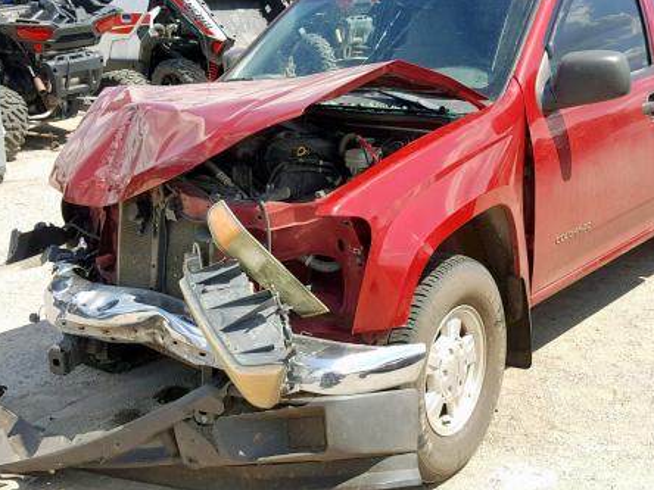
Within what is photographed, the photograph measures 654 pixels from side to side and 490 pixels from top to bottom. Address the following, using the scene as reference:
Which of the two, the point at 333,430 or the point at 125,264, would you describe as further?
the point at 125,264

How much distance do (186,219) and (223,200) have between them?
1.18ft

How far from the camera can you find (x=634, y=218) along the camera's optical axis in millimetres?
4607

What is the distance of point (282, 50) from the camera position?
15.7 feet

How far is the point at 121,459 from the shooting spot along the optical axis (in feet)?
11.2

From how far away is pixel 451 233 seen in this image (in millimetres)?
3440

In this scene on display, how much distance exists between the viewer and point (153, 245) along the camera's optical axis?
3574 millimetres

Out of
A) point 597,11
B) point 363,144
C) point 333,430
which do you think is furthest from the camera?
point 597,11

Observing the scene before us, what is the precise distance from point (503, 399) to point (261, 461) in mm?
1506

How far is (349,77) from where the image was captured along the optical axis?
346cm

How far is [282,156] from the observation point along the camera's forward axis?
3.67 metres

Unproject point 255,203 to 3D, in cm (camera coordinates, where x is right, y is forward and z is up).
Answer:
(-25, 329, 14)

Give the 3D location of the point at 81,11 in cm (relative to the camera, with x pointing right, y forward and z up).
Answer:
(-276, 1063, 264)

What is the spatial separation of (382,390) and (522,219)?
3.74ft

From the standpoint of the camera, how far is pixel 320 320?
3246 mm

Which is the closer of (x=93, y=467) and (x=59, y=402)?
(x=93, y=467)

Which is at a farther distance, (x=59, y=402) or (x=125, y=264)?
(x=59, y=402)

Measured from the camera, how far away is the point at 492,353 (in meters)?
3.70

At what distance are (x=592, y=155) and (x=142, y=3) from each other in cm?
847

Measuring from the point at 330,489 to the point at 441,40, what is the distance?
6.72 feet

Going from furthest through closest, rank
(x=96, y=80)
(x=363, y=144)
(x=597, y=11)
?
(x=96, y=80)
(x=597, y=11)
(x=363, y=144)

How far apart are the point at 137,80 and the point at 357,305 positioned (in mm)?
8447

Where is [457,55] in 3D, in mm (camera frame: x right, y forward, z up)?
(573, 4077, 836)
